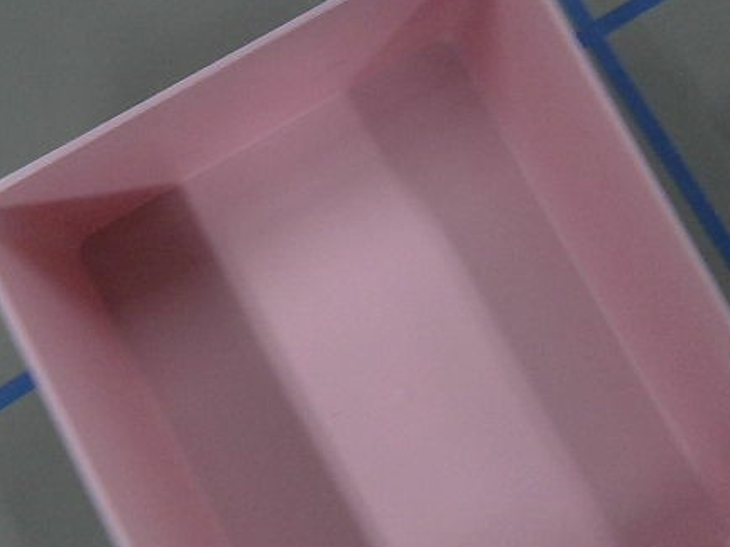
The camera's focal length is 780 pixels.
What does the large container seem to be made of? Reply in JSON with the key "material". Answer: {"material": "plastic"}
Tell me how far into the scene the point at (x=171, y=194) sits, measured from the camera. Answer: 40.5 cm
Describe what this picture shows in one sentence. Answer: An empty pink open-topped container, with shadows falling across its inside, sits on a grey surface marked with blue lines.
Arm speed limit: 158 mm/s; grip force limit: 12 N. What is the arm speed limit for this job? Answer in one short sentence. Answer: The arm speed limit is 158 mm/s.
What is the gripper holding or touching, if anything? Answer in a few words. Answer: Nothing visible; no gripper in view.
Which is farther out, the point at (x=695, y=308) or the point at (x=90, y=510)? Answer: The point at (x=90, y=510)
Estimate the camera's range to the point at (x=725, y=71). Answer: 42.8 cm
